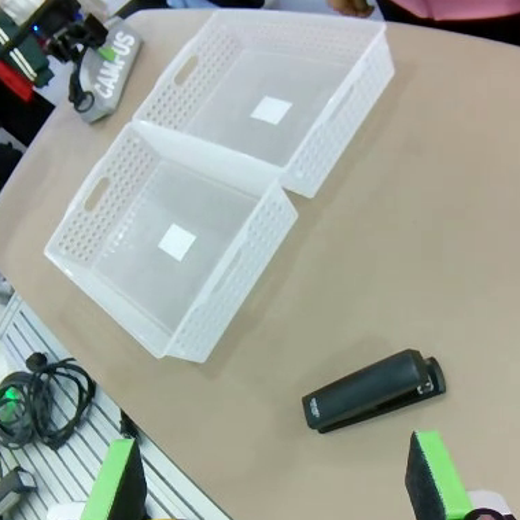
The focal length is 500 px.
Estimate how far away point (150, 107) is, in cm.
63.2
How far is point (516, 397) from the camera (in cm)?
37.1
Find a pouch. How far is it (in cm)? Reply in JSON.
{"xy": [114, 74], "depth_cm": 79.7}
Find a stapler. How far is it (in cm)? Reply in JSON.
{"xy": [375, 388], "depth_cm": 38.3}
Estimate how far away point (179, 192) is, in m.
0.637
